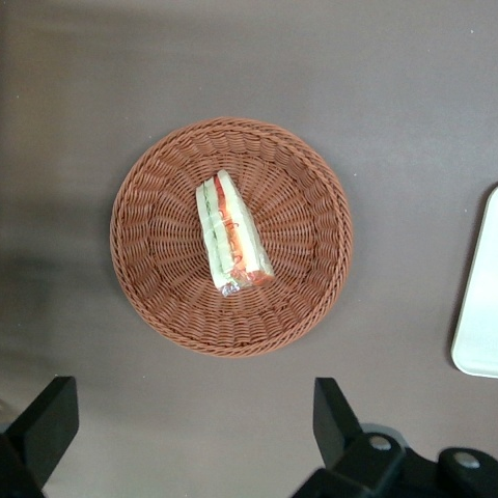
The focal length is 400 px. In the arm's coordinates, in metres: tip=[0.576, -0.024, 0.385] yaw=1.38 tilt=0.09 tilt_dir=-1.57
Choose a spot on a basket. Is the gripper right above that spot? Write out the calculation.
Basket: pixel (292, 192)
Spot straight below the gripper: (237, 259)
Offset right in the picture ≈ 0.063 m
Offset up in the picture ≈ 0.064 m
Picture right, in the arm's axes = (cos(yaw), sin(yaw)) = (cos(1.38), sin(1.38)) = (0.190, 0.982)
Picture up, in the arm's axes = (-sin(yaw), cos(yaw)) = (-0.982, 0.190)
Move = offset right * picture right + offset up * picture up = 0.063 * (0.190, 0.982) + 0.064 * (-0.982, 0.190) = (-0.051, 0.074) m
Target = tip + move = (0.576, -0.024) + (-0.051, 0.074) = (0.525, 0.050) m
Length of the move = sqrt((-0.051)^2 + 0.074^2) = 0.090 m
Lined up (within 0.02 m)? 0.090 >= 0.02, so no
